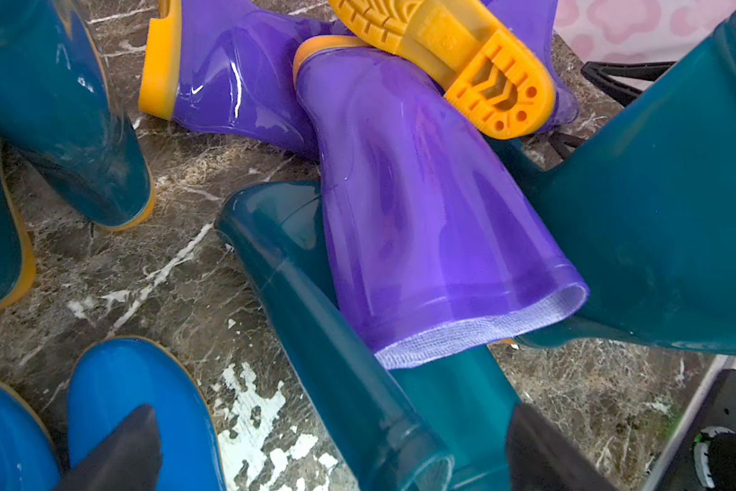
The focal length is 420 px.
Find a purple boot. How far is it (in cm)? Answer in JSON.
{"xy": [453, 274], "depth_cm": 25.4}
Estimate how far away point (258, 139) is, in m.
0.404
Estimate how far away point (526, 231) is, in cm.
26.7
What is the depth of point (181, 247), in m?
0.363
